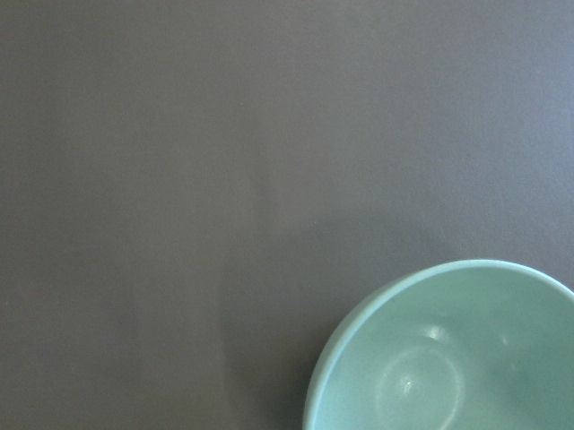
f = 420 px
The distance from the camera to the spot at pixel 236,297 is 20 centimetres.
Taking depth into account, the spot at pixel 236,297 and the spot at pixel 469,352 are 11 centimetres apart.
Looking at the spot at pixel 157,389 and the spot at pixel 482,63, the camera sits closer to the spot at pixel 157,389.
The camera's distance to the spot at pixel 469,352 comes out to 20 centimetres.
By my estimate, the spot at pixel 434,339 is 20 centimetres from the camera.
